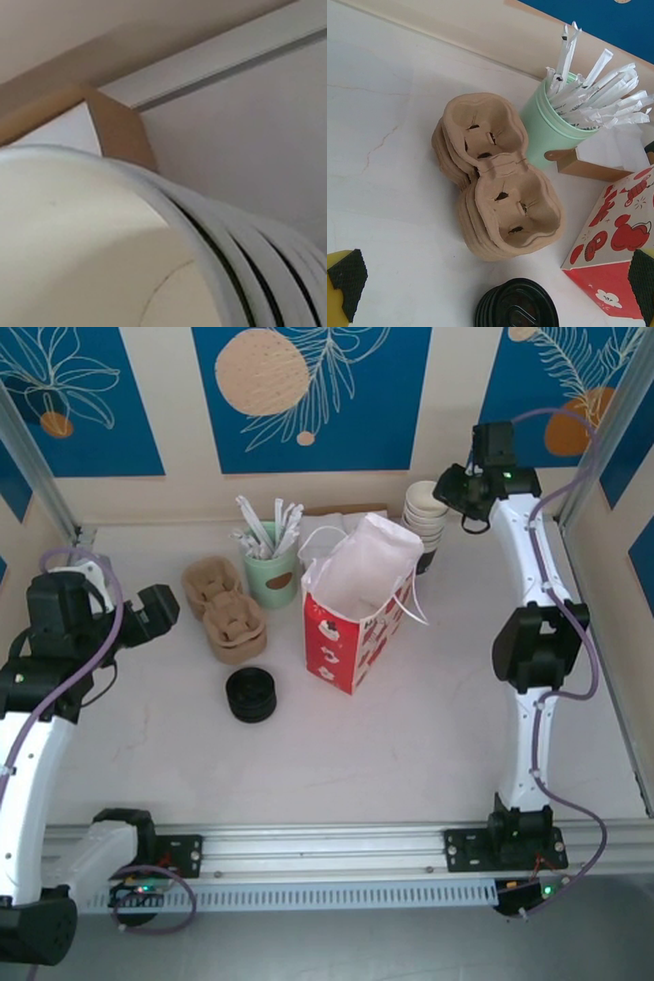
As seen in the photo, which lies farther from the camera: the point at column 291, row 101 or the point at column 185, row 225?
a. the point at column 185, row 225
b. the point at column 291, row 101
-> b
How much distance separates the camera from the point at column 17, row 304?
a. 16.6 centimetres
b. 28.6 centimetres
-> a
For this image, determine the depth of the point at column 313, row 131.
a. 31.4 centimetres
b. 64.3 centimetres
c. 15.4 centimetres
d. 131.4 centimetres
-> a
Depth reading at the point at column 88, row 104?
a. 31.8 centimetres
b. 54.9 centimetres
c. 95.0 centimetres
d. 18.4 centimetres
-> a
